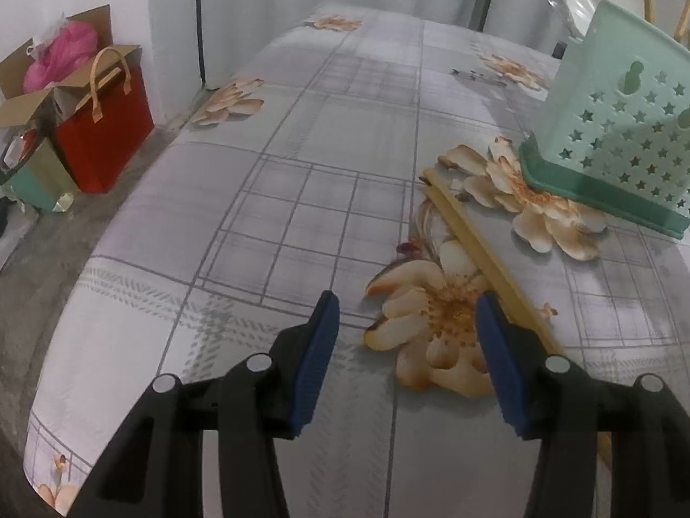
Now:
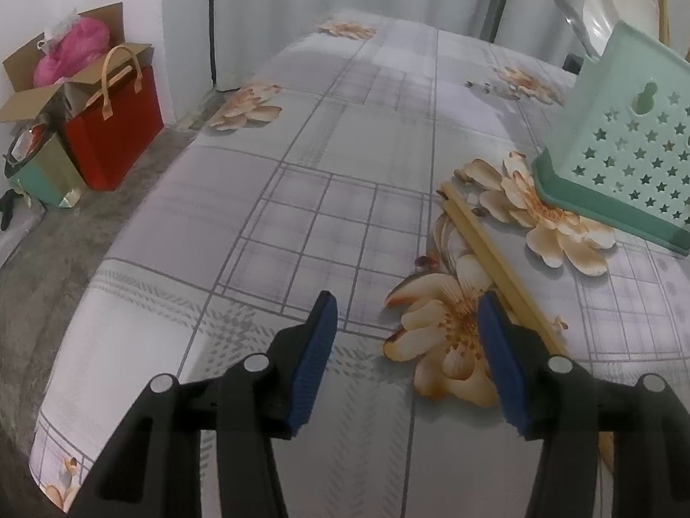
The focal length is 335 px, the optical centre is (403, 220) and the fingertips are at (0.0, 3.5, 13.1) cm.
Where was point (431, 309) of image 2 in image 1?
[413, 297]
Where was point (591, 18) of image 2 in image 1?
[574, 0]
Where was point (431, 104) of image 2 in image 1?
[415, 93]
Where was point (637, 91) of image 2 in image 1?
[622, 71]
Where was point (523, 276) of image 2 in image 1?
[510, 262]
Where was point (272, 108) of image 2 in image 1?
[254, 101]
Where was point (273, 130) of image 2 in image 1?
[254, 123]
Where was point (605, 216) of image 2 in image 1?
[595, 200]
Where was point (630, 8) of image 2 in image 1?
out of view
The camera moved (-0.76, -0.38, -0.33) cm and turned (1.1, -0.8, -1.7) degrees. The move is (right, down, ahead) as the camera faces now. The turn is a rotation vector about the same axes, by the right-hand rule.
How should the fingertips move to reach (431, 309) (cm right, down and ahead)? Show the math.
Match in image 1: (413, 297)
Lens distortion: small
Corrected for the turn = (413, 297) rotated by (-1.1, 0.8, 1.7) degrees = (415, 304)
Shift in x = 415 - 431 = -16 px
Pixels from centre = 415 - 403 = 12 px
Depth = (focal length * move right - pixels from centre * move ahead) / shift = (335 * (-0.76) - 12 * (-0.33)) / (-16) = (-254.6 - (-3.96)) / (-16) = -250.64 / (-16) = 15.7 cm
Right of the camera: about 1.4 cm
Down from the camera: about 4.3 cm
From the fingertips = (right, down, depth) - fingertips = (1.4, 4.3, 15.7) - (0.0, 3.5, 13.1) = (1.4, 0.8, 2.6) cm
Is that point where the fingertips would close? no
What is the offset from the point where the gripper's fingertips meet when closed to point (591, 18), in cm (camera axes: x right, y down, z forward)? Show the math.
Match in image 1: (574, 0)
Lens distortion: too large to triangulate
Depth: about 18.9 cm
Right of the camera: about 14.3 cm
Down from the camera: about -15.4 cm
From the fingertips = (right, down, depth) - fingertips = (14.3, -15.4, 18.9) - (0.0, 3.5, 13.1) = (14.3, -18.9, 5.8) cm
Is that point where the fingertips would close? no
